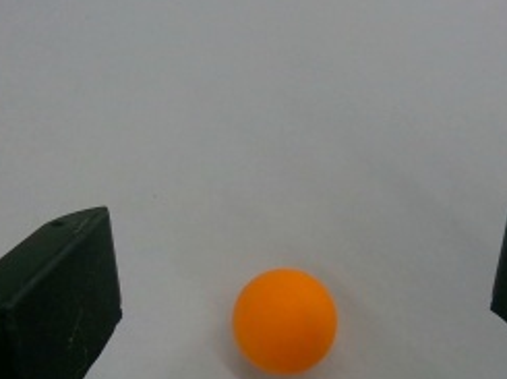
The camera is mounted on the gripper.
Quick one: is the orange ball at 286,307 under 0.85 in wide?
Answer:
no
